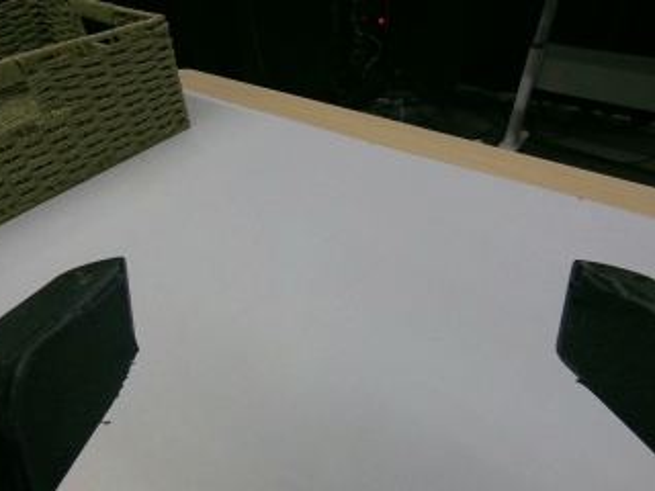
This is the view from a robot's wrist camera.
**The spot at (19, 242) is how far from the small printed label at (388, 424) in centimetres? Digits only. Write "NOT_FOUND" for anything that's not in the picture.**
NOT_FOUND

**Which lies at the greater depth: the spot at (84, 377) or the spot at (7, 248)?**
spot at (7, 248)

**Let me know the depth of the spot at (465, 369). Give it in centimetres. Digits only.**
26.1

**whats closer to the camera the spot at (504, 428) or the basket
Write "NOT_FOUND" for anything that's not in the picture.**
spot at (504, 428)

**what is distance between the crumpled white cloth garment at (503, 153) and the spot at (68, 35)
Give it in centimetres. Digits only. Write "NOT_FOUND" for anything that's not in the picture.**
NOT_FOUND

